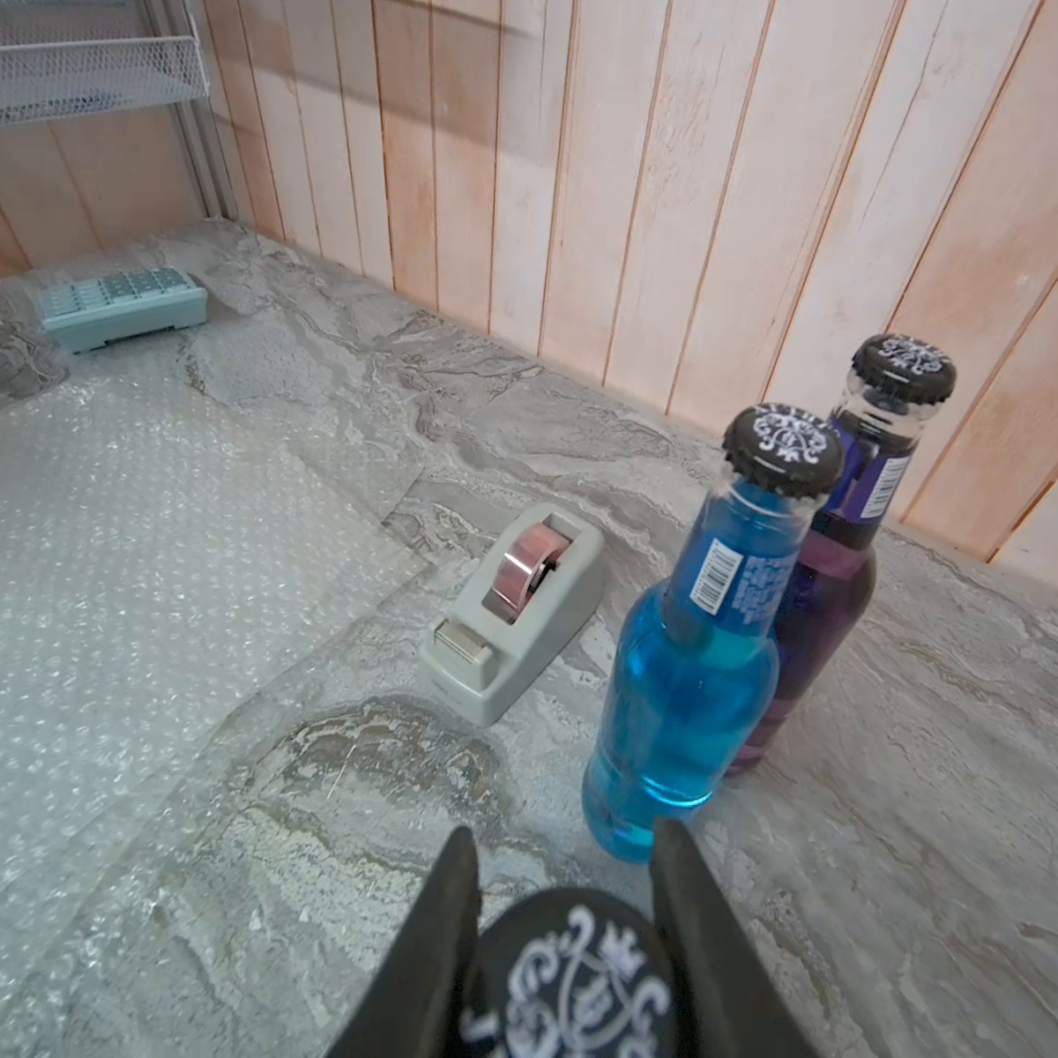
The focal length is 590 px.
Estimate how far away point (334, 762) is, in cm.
29.4
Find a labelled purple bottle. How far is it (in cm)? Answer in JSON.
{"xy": [902, 376], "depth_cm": 16.8}
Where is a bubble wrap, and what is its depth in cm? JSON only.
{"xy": [38, 592], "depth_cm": 34.9}
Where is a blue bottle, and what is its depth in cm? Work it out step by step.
Location: (690, 689)
Edge pixels: (630, 609), (777, 654)
Span in pixels = √((777 - 630)² + (654 - 609)²) = 154 px
Actual span ≈ 4.9 cm
Depth = focal length · actual span / span in pixels = 590 · 4.9 / 154 = 18.8 cm
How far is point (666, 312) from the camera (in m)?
0.49
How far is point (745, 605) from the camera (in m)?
0.16
